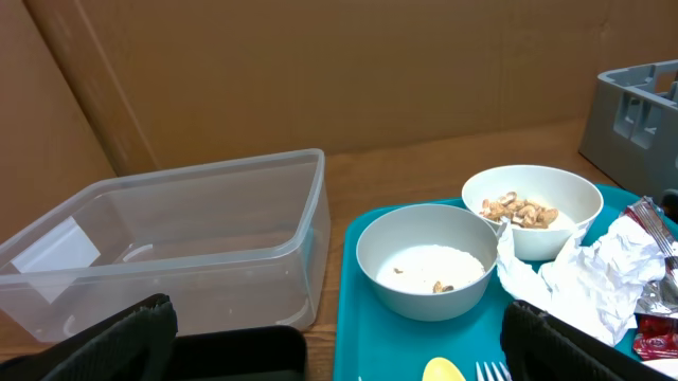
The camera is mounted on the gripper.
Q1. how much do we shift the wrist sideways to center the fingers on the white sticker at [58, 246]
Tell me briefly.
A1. I'd say 12.5 in to the left.

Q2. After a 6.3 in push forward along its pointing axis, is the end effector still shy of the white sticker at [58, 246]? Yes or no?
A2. Yes

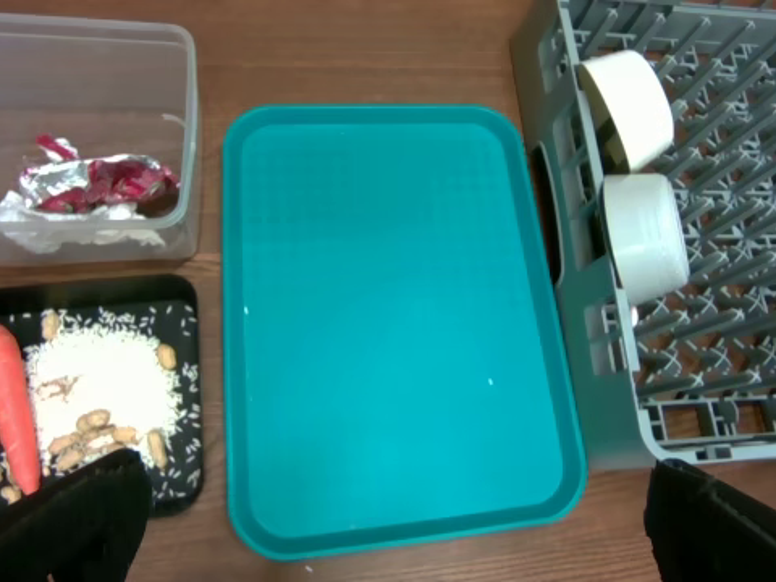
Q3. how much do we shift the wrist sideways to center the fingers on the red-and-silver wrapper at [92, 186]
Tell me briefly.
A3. I'd say 9.7 in to the left.

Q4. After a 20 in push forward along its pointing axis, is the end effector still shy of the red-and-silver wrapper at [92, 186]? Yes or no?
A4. No

